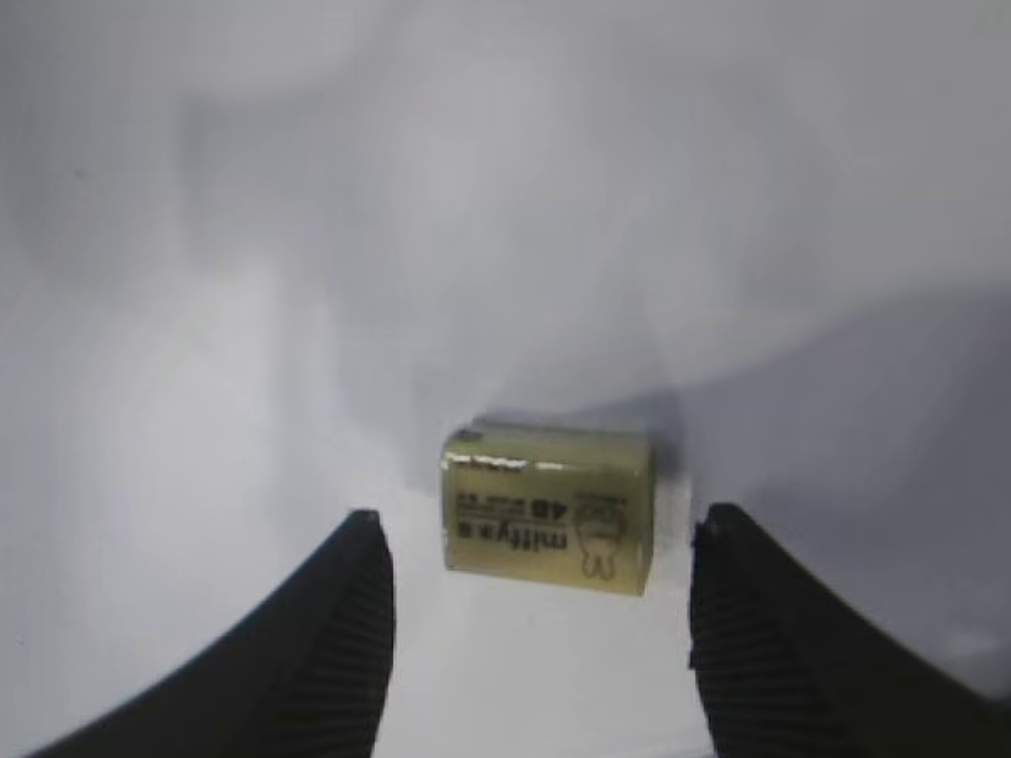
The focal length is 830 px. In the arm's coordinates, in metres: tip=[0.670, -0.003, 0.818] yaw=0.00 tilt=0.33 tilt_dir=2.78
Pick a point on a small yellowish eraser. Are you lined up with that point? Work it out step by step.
Small yellowish eraser: pixel (551, 510)
Where the gripper would land: (535, 531)
Offset right in the picture ≈ 0.004 m
Offset up in the picture ≈ 0.007 m
Picture right, in the arm's axes = (cos(yaw), sin(yaw)) = (cos(0.00), sin(0.00)) = (1.000, 0.000)
Picture up, in the arm's axes = (-sin(yaw), cos(yaw)) = (0.000, 1.000)
Move = offset right × picture right + offset up × picture up = 0.004 × (1.000, 0.000) + 0.007 × (0.000, 1.000) = (0.004, 0.007) m
New position = tip + move = (0.670, -0.003) + (0.004, 0.007) = (0.674, 0.004) m
Distance to move = √(0.004² + 0.007²) = 0.008 m
Lined up (within 0.02 m)? 0.008 < 0.02, so yes
